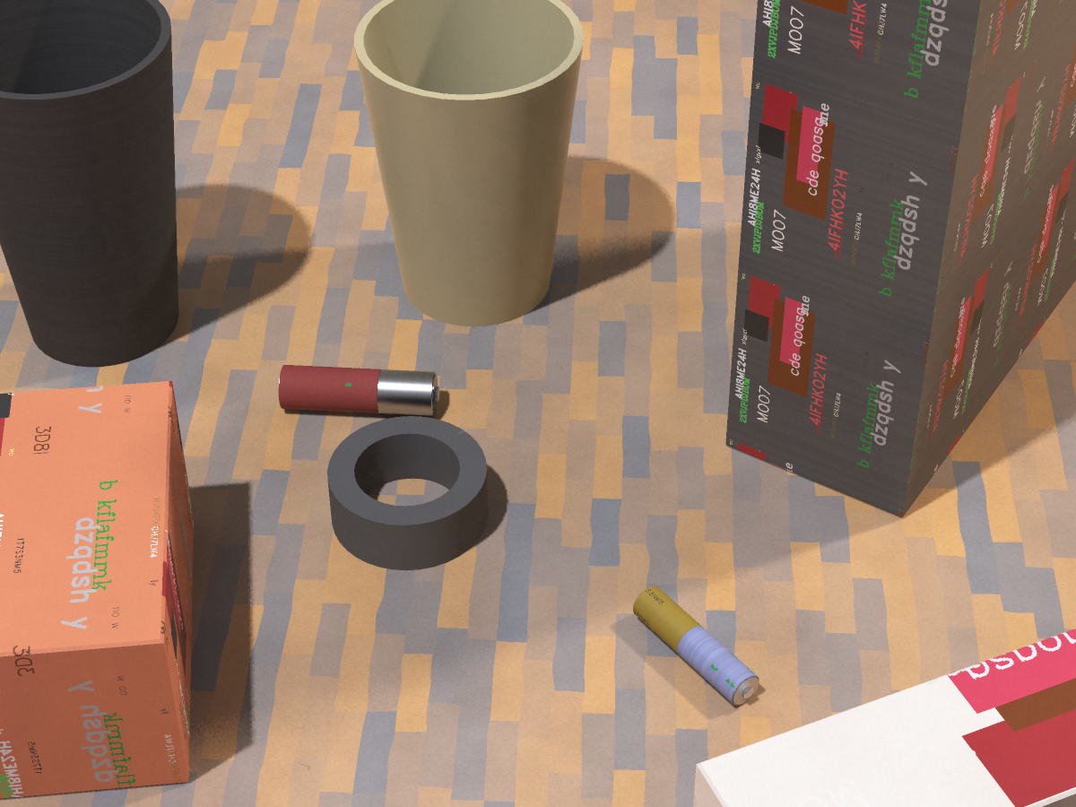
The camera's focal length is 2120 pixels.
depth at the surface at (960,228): 59 centimeters
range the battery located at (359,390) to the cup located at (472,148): 9 centimeters
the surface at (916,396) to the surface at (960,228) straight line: 6 centimeters
